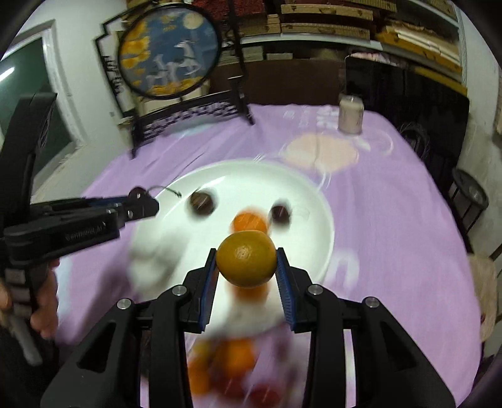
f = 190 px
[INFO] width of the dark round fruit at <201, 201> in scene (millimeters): 35
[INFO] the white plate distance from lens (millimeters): 247
